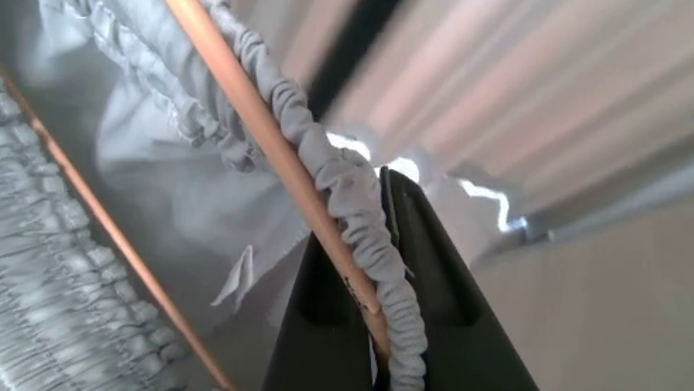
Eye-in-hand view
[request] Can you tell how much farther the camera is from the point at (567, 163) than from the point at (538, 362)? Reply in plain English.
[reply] The point at (567, 163) is 0.7 feet farther back.
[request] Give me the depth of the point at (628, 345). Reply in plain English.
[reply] Looks like 3.5 feet.
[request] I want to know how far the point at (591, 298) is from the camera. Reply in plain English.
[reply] Approximately 3.8 feet.
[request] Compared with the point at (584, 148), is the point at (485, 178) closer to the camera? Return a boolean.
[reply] False
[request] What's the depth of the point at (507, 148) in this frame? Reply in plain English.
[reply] Its depth is about 4.7 feet.
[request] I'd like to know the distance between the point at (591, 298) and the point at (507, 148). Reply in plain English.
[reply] The distance is about 1.6 feet.
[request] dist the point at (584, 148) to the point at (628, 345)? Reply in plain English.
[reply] It's about 1.9 feet.
